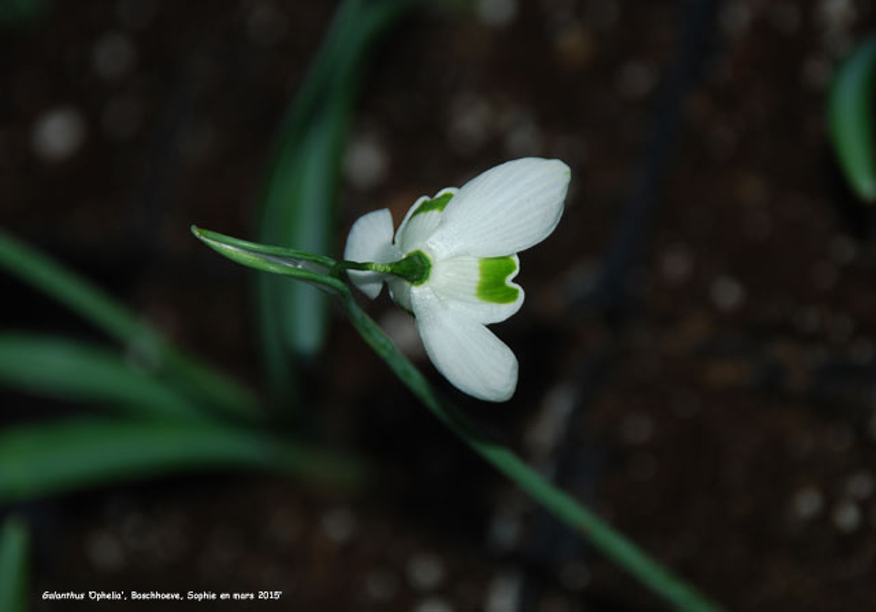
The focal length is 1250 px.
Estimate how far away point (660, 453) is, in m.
0.24
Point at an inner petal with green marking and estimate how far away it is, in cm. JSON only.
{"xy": [422, 221], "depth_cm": 16.3}
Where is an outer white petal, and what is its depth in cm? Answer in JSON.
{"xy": [503, 210], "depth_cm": 15.7}
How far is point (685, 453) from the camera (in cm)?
23.7
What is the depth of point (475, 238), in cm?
16.0
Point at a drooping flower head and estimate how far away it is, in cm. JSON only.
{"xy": [464, 264], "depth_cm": 16.0}
